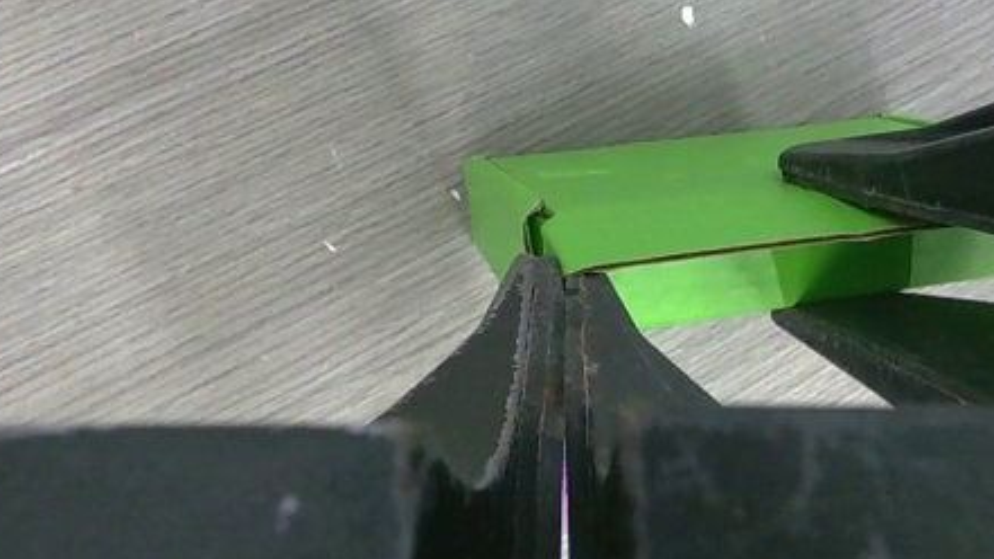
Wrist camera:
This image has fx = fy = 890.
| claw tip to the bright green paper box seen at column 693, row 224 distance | 29 mm. |
